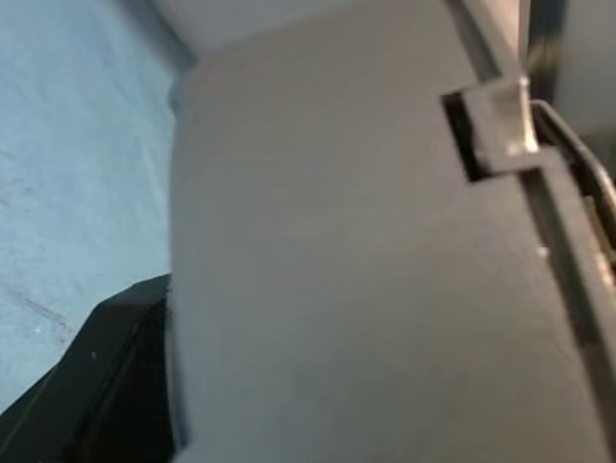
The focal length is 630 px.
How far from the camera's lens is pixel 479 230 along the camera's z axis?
0.059 metres

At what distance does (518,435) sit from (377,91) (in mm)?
38

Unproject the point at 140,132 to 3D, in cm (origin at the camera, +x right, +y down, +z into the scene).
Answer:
(-10.6, -6.4, 41.2)

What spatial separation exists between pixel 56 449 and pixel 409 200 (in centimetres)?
4.3

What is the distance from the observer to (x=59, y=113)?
30.6 cm

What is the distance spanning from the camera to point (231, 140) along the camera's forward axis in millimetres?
69

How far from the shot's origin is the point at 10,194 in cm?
23.5

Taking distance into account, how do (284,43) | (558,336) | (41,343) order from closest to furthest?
(558,336) < (284,43) < (41,343)

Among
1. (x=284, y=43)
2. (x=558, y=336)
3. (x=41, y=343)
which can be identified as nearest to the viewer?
(x=558, y=336)

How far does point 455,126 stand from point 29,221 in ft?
0.681

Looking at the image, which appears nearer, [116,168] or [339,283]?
[339,283]

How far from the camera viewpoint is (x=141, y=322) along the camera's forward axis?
0.255ft

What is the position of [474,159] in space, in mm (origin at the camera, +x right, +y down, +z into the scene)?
(17, -8, 64)

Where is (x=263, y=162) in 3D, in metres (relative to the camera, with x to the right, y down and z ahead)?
(-0.004, -0.007, 0.067)

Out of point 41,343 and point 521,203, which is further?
point 41,343

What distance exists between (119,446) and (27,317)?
15.6 centimetres

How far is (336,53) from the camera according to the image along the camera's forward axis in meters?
0.073

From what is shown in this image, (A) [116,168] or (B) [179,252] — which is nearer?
(B) [179,252]

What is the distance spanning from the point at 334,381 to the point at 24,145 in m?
0.238

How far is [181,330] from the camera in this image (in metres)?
0.063

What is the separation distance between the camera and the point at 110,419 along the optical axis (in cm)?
6.9

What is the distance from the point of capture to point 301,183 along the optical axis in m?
0.065
